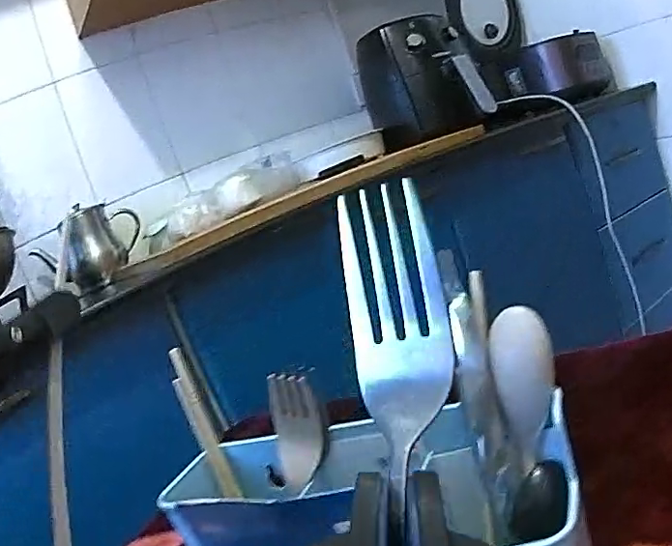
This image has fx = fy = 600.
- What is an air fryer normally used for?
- It's used to cook food until crisp by blowing hot air around it.
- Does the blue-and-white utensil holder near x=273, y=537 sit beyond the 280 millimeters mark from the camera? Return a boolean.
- false
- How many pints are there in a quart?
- There are two pints in a quart.
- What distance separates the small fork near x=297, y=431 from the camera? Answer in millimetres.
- around 283 millimeters
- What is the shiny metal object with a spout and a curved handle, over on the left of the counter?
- It looks like a metal teapot.
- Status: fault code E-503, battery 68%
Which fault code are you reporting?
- E-503
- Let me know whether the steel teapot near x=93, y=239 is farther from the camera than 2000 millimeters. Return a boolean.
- false
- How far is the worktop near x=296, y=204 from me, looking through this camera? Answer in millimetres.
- around 792 millimeters
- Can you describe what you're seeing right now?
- I see a fork held up close in front of a light blue holder of cutlery, with blue kitchen cabinets, a counter with a metal pot and a black air fryer, and white wall tiles behind.
